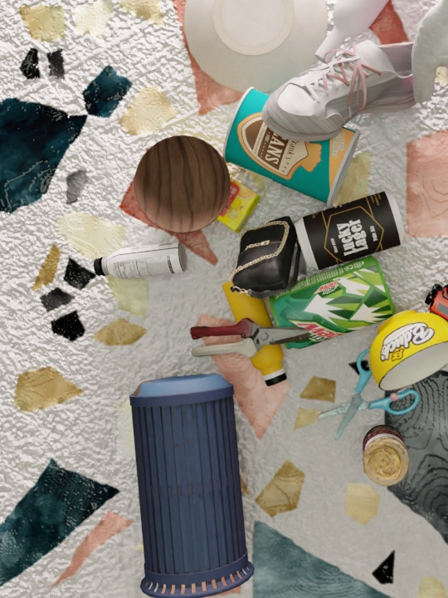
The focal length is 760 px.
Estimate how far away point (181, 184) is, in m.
0.929
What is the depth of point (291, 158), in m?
0.899
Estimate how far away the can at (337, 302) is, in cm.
96.0
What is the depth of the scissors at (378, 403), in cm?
99.7
